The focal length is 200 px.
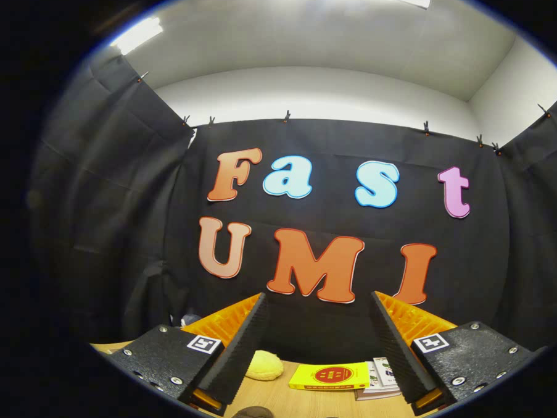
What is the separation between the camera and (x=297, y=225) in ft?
2.834

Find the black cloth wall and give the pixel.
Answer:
(106, 228)

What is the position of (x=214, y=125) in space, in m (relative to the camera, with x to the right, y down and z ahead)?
(-0.521, -0.714, 1.378)

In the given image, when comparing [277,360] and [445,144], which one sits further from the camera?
[445,144]

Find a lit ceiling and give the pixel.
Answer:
(322,37)

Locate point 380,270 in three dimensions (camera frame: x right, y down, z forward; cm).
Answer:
(39.2, 28.0, 68.8)

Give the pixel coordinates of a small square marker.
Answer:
(204, 344)

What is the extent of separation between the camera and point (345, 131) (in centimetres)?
98.8

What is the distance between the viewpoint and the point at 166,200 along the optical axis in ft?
3.718

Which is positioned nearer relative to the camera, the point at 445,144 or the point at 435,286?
the point at 435,286

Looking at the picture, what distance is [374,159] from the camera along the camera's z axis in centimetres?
87.2

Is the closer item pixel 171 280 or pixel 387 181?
pixel 387 181

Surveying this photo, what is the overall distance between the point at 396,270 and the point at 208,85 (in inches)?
109.44

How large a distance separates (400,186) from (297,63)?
2084 millimetres

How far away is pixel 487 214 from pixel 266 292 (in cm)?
114.6

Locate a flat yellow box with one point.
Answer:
[329, 376]

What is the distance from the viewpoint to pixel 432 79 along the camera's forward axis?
1.278 meters

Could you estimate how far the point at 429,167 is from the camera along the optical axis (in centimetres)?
76.6

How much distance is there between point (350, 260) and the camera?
0.738m

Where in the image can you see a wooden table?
(291,404)

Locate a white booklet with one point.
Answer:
(380, 380)

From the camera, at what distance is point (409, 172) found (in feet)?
2.590

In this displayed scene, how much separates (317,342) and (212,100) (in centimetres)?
241.2
